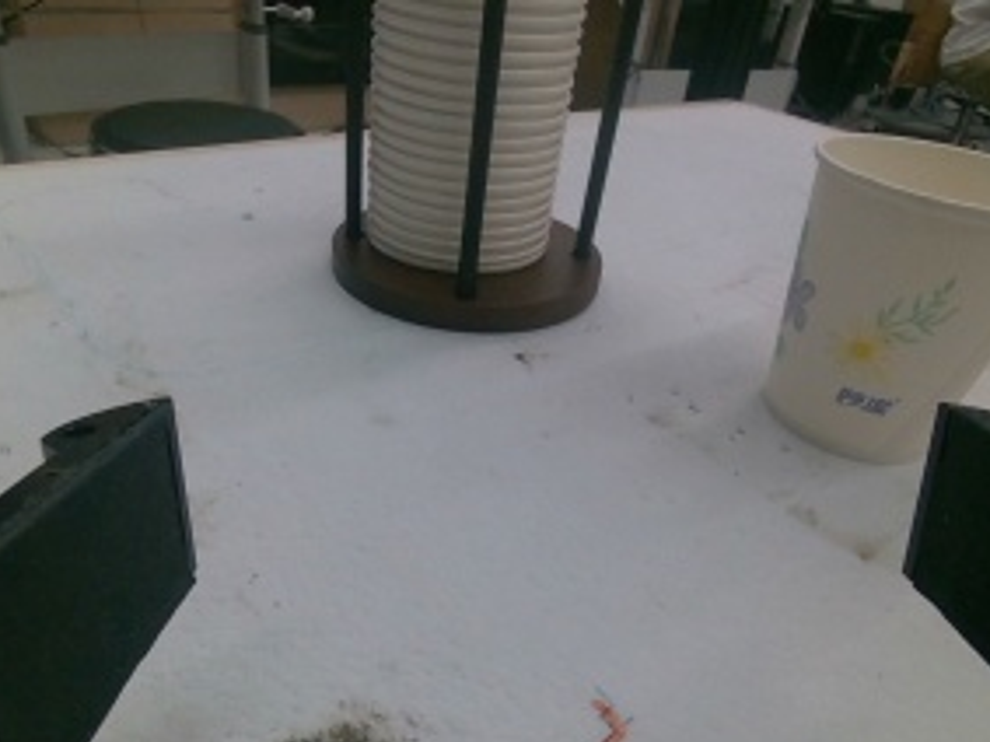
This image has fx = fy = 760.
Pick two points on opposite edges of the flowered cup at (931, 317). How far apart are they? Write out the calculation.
Physical size ≈ 9.8 cm
Opposite edges: (900, 461), (969, 150)
Apparent size = √((969 - 900)² + (461 - 150)²) = 319 px
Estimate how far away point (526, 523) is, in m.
0.19
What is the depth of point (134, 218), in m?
0.32
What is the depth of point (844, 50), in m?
3.36
